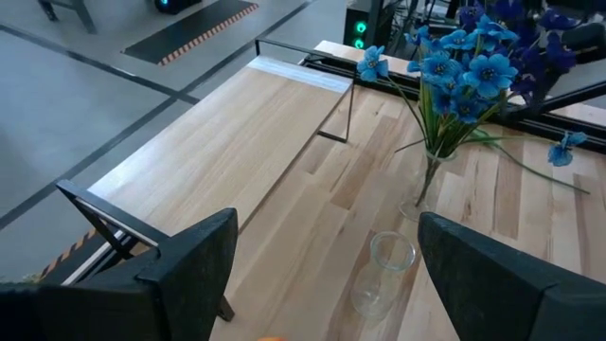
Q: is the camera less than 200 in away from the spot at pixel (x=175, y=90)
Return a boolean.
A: True
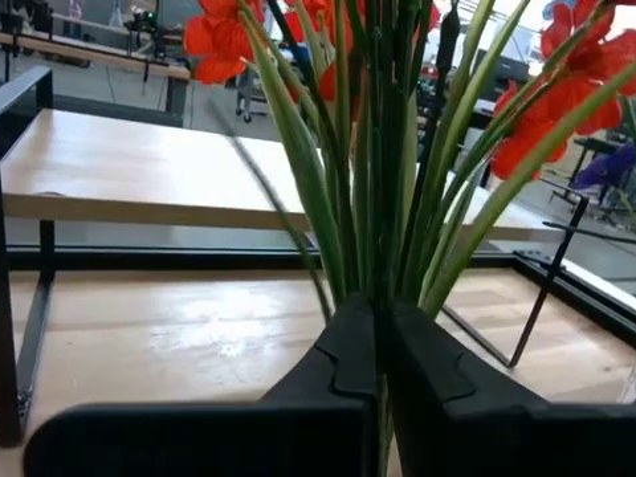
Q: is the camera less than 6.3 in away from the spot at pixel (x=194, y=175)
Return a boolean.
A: False
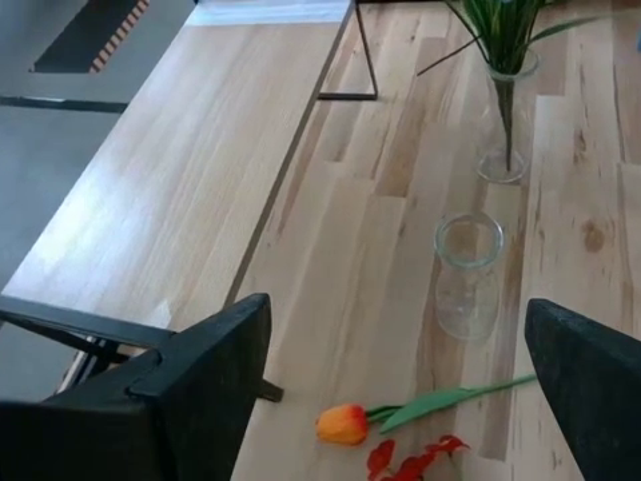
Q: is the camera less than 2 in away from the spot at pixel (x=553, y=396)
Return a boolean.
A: False
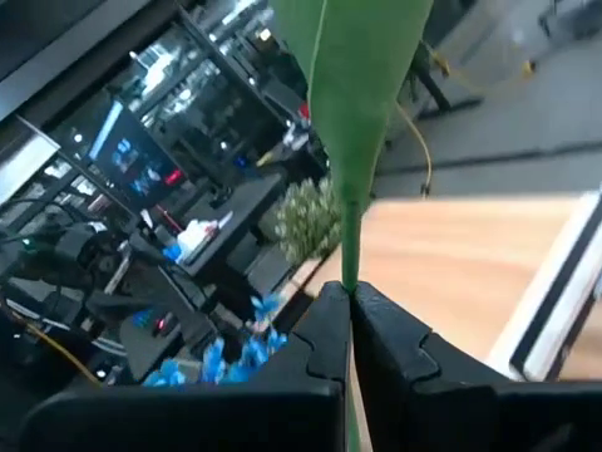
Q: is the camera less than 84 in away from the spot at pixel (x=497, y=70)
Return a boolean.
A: False
